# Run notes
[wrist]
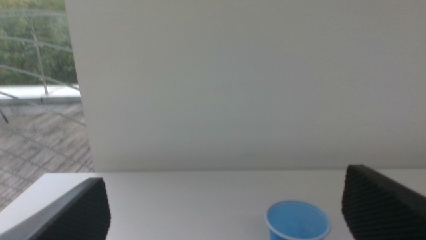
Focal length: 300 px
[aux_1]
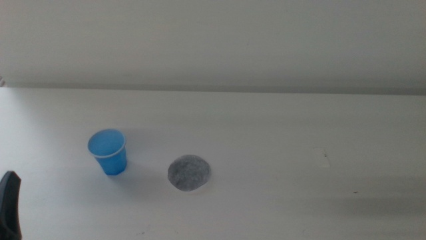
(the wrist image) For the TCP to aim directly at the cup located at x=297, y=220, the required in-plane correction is 103 mm to the right and 189 mm down.
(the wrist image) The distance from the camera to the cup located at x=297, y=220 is 383 mm.
